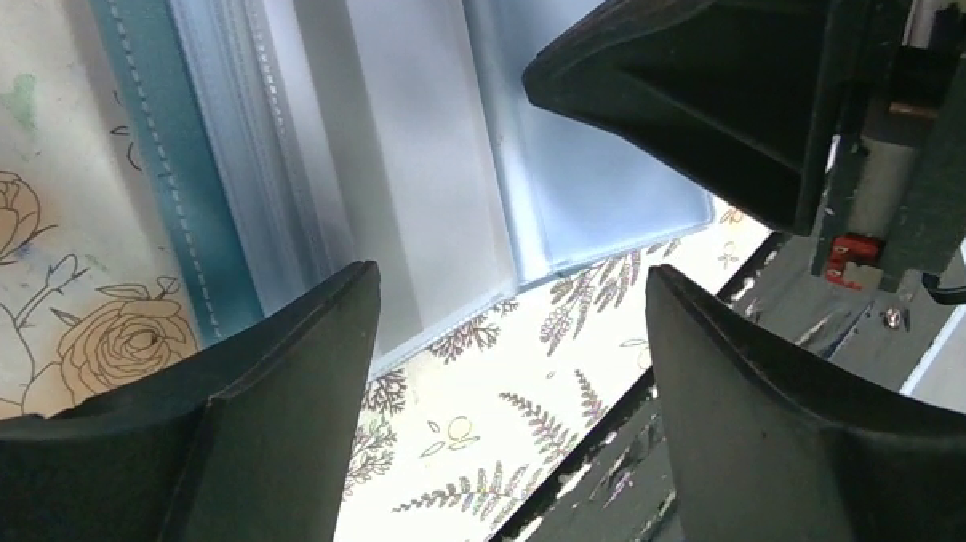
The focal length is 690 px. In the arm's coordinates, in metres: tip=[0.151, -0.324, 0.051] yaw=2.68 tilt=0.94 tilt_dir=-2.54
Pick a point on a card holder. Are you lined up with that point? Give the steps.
Card holder: pixel (343, 48)
Where the gripper would land if it went straight down: (448, 253)
Gap right in the picture ≈ -0.029 m
Gap up in the picture ≈ 0.048 m
Picture right, in the arm's axes = (cos(yaw), sin(yaw)) = (cos(2.68), sin(2.68)) = (-0.895, 0.445)
Picture up, in the arm's axes = (-sin(yaw), cos(yaw)) = (-0.445, -0.895)
Move = gap right × picture right + gap up × picture up = -0.029 × (-0.895, 0.445) + 0.048 × (-0.445, -0.895) = (0.005, -0.056) m
Target = tip + move = (0.151, -0.324) + (0.005, -0.056) = (0.156, -0.380) m
Distance to move = √(0.005² + (-0.056)²) = 0.056 m
Lined up (within 0.02 m)? 0.056 ≥ 0.02, so no
